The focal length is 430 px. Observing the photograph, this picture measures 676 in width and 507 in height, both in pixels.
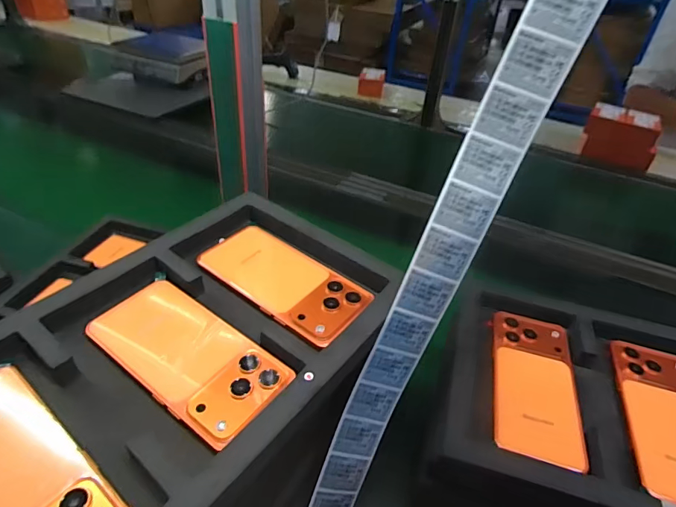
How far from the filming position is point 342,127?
1478 millimetres

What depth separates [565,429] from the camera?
375 millimetres

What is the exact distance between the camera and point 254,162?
0.52 meters

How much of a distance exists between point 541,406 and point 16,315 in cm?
44.0

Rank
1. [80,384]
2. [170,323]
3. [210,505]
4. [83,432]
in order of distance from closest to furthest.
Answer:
[210,505] < [83,432] < [80,384] < [170,323]

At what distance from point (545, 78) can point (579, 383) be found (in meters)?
0.29

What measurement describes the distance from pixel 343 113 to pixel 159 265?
1.18 metres

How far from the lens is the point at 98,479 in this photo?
10.01 inches

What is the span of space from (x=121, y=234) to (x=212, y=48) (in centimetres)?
44.8

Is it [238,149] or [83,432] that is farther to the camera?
[238,149]

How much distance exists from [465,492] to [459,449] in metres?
0.10

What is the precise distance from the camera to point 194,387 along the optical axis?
31.0 centimetres

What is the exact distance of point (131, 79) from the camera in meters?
1.59

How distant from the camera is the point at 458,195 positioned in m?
0.33

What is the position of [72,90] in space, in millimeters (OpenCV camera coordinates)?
(-891, -546, 1443)

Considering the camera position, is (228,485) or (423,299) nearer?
(228,485)

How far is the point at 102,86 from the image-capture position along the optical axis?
4.993 feet

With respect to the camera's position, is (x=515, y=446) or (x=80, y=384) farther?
(x=515, y=446)

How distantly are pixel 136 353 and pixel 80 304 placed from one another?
0.225ft

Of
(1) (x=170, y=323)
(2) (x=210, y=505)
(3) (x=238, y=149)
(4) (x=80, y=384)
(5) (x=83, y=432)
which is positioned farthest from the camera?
(3) (x=238, y=149)

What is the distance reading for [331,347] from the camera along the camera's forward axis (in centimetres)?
32.9

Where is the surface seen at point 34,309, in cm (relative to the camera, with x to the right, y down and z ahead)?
(-23.0, 4.3, 32.6)

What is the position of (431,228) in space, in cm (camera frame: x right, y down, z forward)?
(7.3, -2.0, 33.8)
